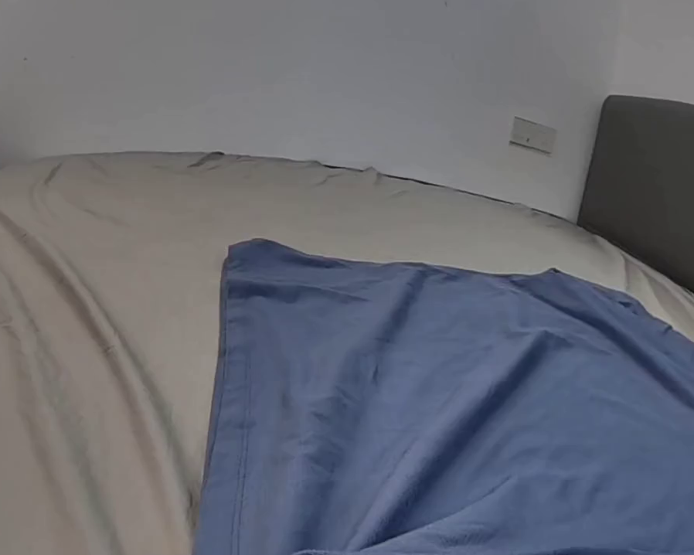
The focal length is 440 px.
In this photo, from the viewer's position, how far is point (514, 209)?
1.390m

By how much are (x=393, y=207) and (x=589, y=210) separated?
933mm

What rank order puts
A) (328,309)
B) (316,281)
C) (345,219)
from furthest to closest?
1. (345,219)
2. (316,281)
3. (328,309)

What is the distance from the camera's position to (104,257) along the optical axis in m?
0.488

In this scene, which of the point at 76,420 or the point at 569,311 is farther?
the point at 569,311

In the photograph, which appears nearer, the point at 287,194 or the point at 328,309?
the point at 328,309

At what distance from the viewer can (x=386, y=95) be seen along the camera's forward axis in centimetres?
138.9

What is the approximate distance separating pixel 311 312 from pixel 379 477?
0.204 m

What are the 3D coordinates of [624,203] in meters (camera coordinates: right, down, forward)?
(0.903, -0.283, 1.284)

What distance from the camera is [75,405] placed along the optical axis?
0.253 m

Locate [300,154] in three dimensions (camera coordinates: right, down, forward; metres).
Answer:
(-0.141, -0.407, 1.431)

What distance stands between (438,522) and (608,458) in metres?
0.180

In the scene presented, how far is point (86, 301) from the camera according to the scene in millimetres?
381

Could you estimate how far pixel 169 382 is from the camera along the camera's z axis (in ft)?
0.964

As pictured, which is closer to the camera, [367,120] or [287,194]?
[287,194]

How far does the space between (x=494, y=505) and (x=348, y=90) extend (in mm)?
1358

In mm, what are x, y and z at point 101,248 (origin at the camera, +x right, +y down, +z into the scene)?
(-314, -51, 517)

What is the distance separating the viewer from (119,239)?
0.555 m

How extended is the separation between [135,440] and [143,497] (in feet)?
0.151

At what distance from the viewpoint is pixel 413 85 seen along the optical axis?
54.46 inches

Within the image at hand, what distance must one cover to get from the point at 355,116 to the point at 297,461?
132.4 centimetres

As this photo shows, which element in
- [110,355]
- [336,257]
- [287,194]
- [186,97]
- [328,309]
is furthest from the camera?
[186,97]

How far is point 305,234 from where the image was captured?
667 mm
